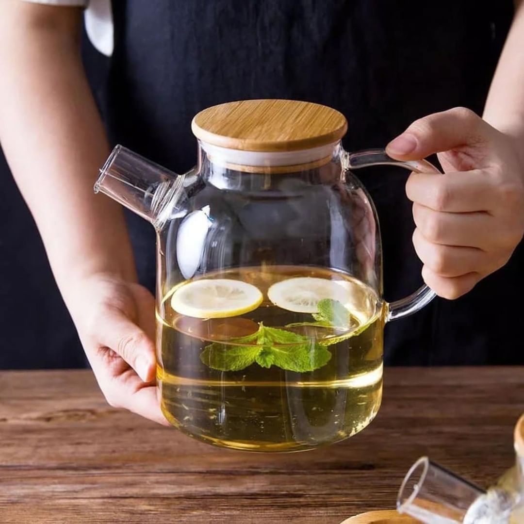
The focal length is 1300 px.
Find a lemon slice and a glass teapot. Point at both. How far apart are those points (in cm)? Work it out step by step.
Lemon slice: pixel (216, 298), depth ≈ 75.6 cm
Glass teapot: pixel (265, 277), depth ≈ 76.5 cm
Offset in the image plane ≈ 3.1 cm
Depth offset = 76.5 - 75.6 = 0.9 cm
Distance = √(offset in the image plane² + depth offset²) = √(3.1² + 0.9²) = 3.2 cm
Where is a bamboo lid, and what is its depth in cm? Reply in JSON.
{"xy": [269, 125], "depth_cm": 71.6}
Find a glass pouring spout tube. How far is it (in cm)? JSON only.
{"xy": [140, 185], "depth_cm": 78.9}
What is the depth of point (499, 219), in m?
0.750
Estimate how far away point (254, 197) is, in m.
0.742
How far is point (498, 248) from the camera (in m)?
0.765
